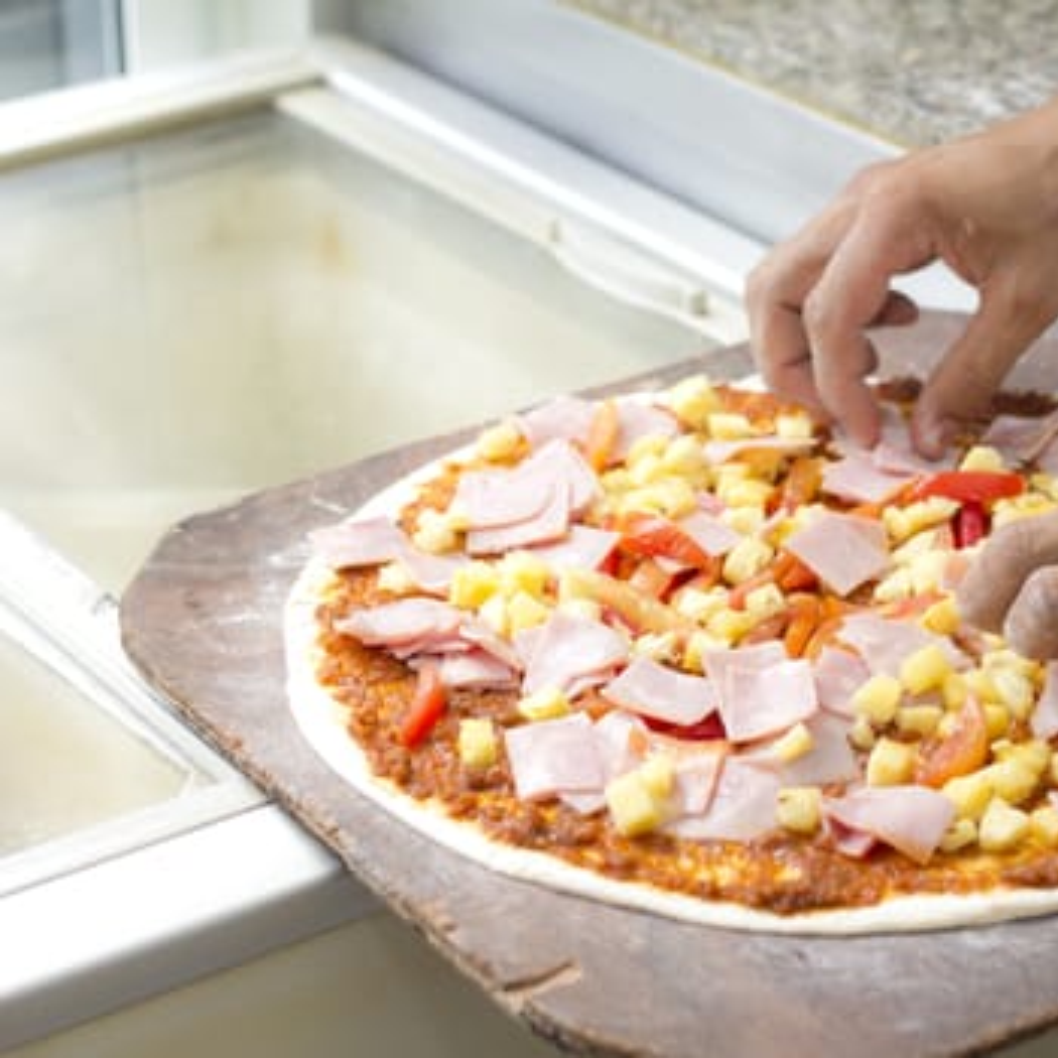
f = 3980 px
(1) What would the red pepper slice near (971, 485) measure tip to tip? Reply in plain English.
Solution: Based on the photo, the length of the red pepper slice near (971, 485) is estimated at 0.04 metres.
(2) How far from the camera would you say the red pepper slice near (971, 485) is? Reply in plain English.
Solution: The red pepper slice near (971, 485) is at a depth of 1.37 metres.
